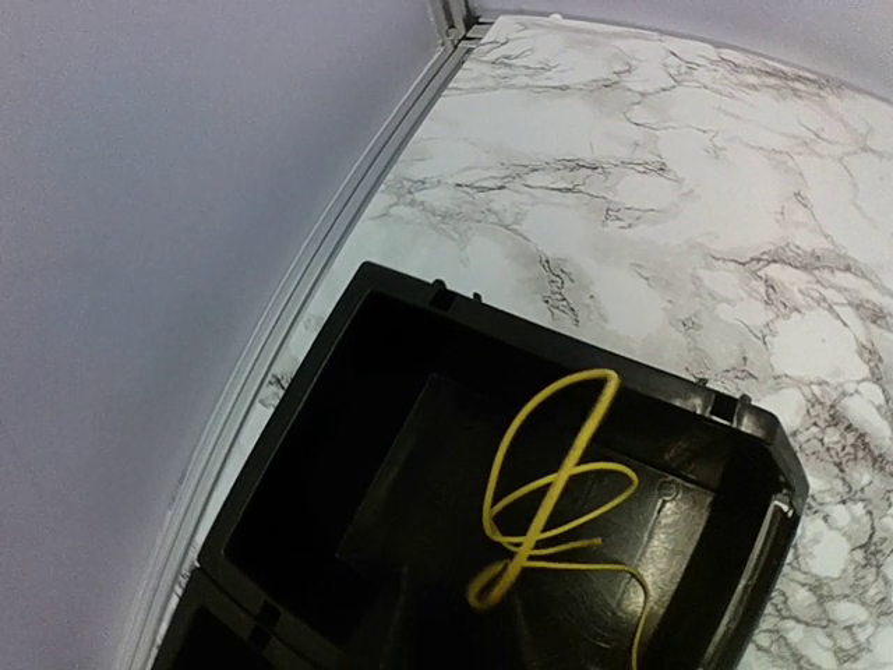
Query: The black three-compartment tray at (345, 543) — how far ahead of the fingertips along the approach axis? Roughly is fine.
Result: Approximately 8 cm
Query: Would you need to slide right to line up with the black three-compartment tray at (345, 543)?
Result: No
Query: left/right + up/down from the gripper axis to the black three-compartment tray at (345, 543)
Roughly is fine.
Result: Left 5 cm and down 8 cm
